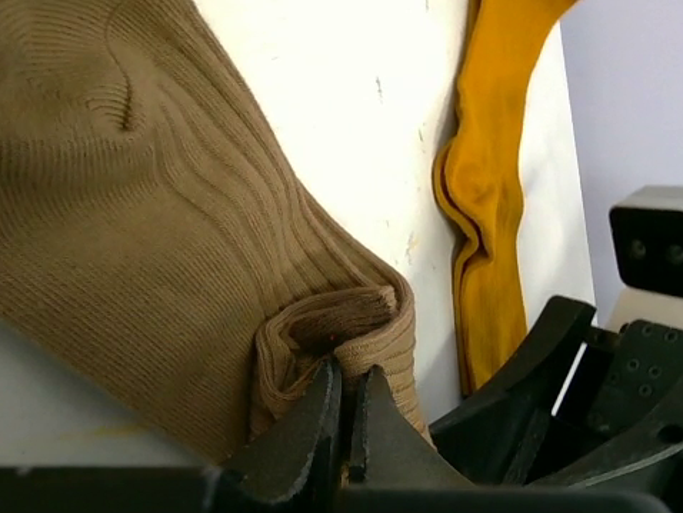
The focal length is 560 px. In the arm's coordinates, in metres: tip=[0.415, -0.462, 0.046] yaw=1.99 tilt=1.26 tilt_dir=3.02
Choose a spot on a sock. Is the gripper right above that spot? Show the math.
Sock: at (117, 205)
Where the gripper would land: (295, 373)
Gap right in the picture ≈ -0.055 m
Gap up in the picture ≈ 0.037 m
Picture right, in the arm's axes = (cos(yaw), sin(yaw)) = (cos(1.99), sin(1.99)) = (-0.407, 0.913)
Picture up, in the arm's axes = (-sin(yaw), cos(yaw)) = (-0.913, -0.407)
Move = gap right × picture right + gap up × picture up = -0.055 × (-0.407, 0.913) + 0.037 × (-0.913, -0.407) = (-0.011, -0.065) m
New position = tip + move = (0.415, -0.462) + (-0.011, -0.065) = (0.404, -0.527) m
Distance to move = √((-0.011)² + (-0.065)²) = 0.066 m
Lined up (within 0.02 m)? 0.066 ≥ 0.02, so no
